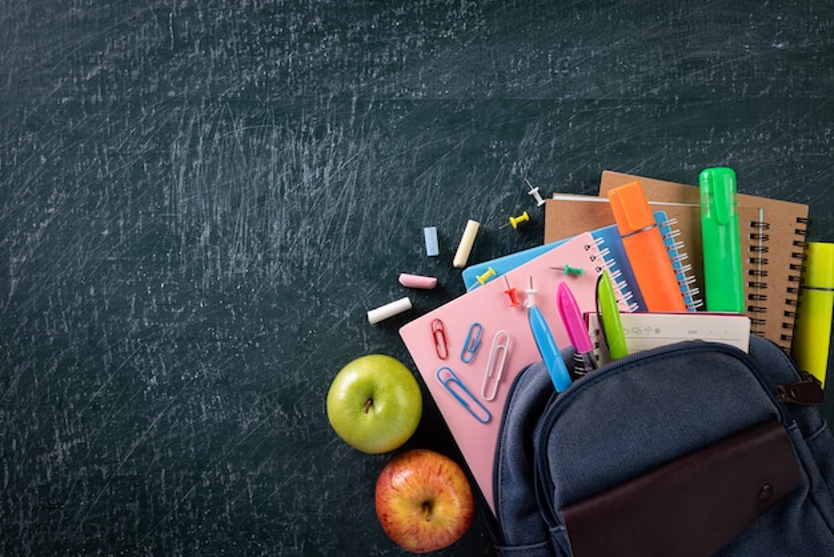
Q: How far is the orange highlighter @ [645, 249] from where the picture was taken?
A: About 65.2 cm.
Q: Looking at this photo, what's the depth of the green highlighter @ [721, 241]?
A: About 65.5 cm.
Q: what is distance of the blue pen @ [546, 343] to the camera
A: About 59.2 cm.
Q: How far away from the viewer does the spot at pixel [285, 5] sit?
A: About 68.1 cm.
